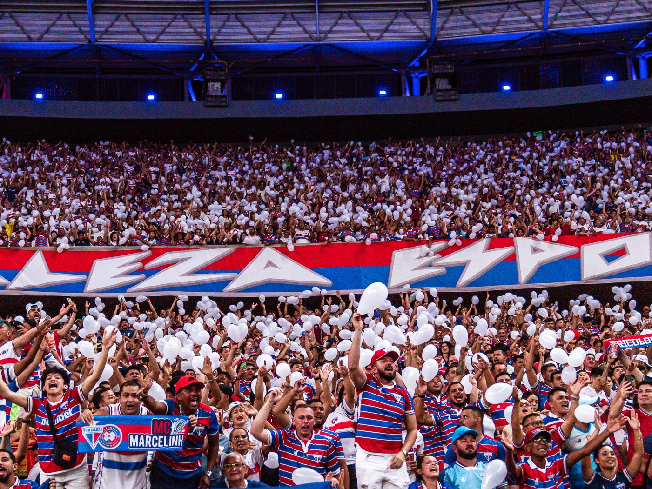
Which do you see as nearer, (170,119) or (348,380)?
(348,380)

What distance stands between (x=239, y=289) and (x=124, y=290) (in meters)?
2.32

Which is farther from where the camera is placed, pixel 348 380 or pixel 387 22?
pixel 387 22

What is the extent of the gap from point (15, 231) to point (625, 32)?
1725cm

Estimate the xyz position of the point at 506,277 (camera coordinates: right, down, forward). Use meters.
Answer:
(3.59, 0.66, 17.25)

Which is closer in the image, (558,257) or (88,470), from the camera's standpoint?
(88,470)

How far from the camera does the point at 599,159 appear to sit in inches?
845

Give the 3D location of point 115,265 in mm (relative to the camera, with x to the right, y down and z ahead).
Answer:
(-4301, 425, 17062)

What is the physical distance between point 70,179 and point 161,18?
5314 mm

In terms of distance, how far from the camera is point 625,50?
25.0 meters

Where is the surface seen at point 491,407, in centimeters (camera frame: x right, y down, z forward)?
(152, 150, 792)

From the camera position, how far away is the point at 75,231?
17.6m

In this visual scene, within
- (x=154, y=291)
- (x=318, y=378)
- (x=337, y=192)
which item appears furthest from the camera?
(x=337, y=192)

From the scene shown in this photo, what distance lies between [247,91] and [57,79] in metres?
5.80

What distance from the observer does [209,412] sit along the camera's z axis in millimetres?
6201

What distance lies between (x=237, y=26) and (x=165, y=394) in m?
17.6

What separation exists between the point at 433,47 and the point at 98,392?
18736mm

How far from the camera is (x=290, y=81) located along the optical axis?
1020 inches

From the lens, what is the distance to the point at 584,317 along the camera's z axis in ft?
52.0

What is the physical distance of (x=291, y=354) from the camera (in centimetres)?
1157

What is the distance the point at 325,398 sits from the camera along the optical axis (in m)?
7.40

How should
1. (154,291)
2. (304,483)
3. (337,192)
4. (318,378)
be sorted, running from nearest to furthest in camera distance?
(304,483) < (318,378) < (154,291) < (337,192)

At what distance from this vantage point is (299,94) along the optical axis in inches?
1018
